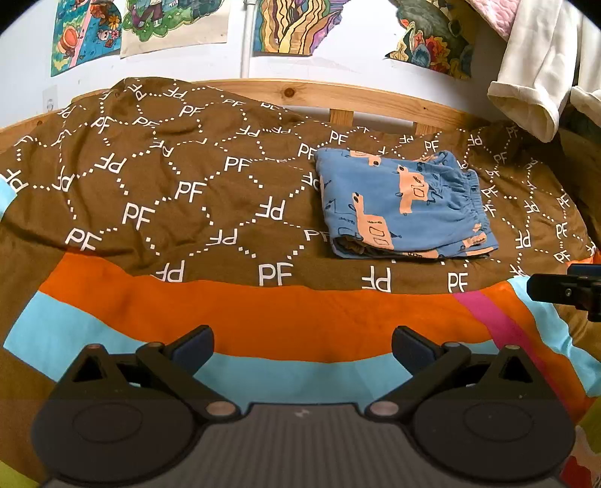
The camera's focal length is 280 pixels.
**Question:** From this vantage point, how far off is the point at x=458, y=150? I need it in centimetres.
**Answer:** 46.0 centimetres

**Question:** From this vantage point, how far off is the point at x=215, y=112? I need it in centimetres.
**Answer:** 36.1 centimetres

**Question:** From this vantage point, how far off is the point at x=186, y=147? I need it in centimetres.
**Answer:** 31.5 centimetres

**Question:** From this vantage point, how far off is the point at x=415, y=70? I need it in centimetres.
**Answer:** 49.7 centimetres

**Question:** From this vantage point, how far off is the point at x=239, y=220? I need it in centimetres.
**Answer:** 30.9 centimetres

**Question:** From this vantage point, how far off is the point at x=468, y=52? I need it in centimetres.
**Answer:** 45.9 centimetres

